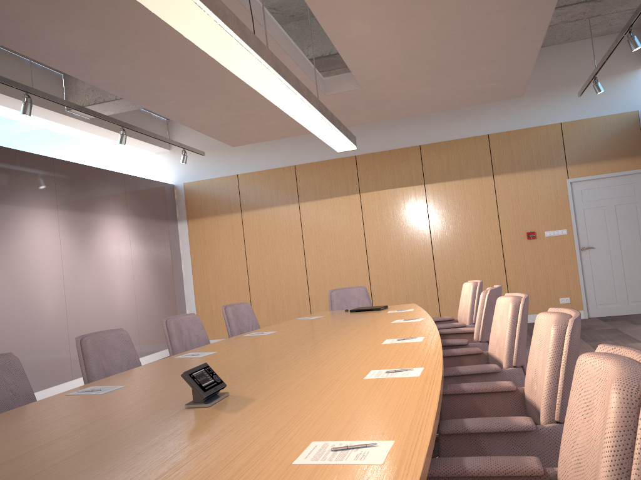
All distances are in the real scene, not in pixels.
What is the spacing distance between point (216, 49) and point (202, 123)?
155 inches

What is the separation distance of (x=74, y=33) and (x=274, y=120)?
3.14m

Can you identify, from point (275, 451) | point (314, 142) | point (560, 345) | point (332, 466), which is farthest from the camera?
point (314, 142)

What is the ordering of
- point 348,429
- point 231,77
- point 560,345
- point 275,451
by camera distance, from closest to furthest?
1. point 275,451
2. point 348,429
3. point 560,345
4. point 231,77

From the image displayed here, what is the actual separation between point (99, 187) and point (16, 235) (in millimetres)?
1806

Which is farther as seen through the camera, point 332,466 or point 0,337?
point 0,337

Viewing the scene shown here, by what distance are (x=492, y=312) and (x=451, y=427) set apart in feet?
6.65

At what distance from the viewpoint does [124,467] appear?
1.50 meters

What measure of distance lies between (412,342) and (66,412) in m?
1.78

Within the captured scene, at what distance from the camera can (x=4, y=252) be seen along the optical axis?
6.34 meters

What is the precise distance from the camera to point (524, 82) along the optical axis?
254 inches

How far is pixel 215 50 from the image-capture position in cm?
286

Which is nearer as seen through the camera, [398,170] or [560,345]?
[560,345]

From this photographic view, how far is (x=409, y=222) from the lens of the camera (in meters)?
9.16

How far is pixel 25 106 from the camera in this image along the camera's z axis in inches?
204

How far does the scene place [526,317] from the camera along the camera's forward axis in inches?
117

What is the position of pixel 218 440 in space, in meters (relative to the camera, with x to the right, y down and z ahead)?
(-0.30, 0.60, 1.65)

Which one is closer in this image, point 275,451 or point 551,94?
point 275,451

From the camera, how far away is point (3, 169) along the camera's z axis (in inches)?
255

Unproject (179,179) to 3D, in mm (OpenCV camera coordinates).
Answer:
(-2611, -1129, 10269)

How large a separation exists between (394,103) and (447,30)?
2.04m

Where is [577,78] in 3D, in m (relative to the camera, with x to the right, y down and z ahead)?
(3.96, -2.49, 8.55)

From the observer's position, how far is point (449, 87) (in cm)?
632
